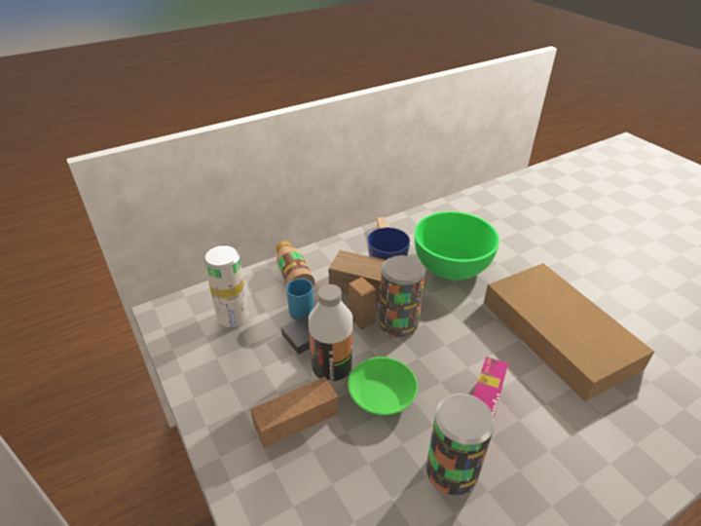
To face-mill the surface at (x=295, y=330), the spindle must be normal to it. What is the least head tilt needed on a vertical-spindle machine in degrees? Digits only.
0
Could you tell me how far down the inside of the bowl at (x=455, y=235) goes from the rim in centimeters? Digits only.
6.3
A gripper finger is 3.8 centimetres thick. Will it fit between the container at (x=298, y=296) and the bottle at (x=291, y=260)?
No.
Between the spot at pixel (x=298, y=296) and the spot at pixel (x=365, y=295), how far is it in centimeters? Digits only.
11.0
